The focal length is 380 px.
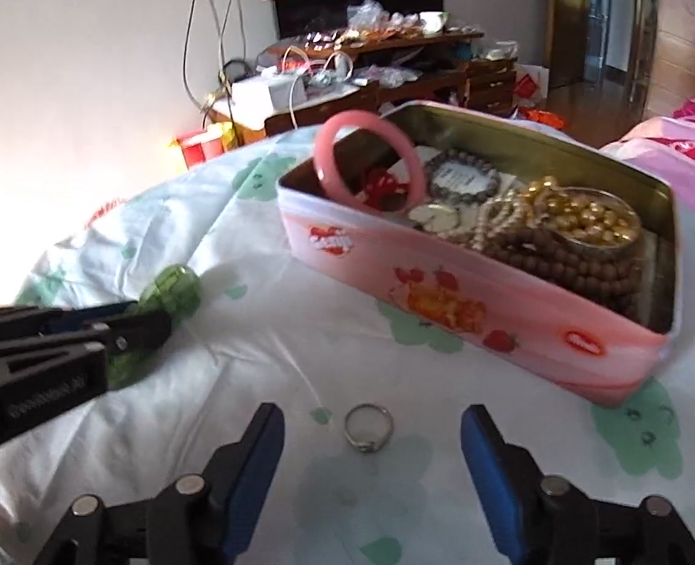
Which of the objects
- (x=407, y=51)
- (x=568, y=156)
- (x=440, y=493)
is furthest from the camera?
(x=407, y=51)

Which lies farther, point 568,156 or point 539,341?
point 568,156

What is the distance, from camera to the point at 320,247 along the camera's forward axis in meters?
0.198

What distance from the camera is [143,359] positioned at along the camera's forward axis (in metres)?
0.178

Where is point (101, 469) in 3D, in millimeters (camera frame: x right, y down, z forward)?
(-116, 83, 132)

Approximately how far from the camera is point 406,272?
0.547 feet

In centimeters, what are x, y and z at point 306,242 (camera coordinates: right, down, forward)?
(-2.2, -2.2, 20.3)

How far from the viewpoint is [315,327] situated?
0.598 ft

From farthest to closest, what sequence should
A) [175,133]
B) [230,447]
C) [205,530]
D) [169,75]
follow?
[175,133]
[169,75]
[230,447]
[205,530]

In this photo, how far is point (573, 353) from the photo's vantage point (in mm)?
128

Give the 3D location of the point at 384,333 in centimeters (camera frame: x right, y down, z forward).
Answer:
(1.7, 2.4, 17.5)

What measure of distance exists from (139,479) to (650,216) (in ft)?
1.078

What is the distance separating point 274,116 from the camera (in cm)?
104.9

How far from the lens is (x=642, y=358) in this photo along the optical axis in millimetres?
106

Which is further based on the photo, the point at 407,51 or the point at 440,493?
the point at 407,51

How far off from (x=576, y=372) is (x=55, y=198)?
1643mm

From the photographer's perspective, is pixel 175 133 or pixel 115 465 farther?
pixel 175 133

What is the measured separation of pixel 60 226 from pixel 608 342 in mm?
1688

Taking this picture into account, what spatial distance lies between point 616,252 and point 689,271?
0.290 feet

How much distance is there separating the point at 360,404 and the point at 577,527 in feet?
0.347

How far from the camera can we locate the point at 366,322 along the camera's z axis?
0.181 m

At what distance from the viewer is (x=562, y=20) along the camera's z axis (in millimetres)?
2185

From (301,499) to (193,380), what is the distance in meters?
0.079
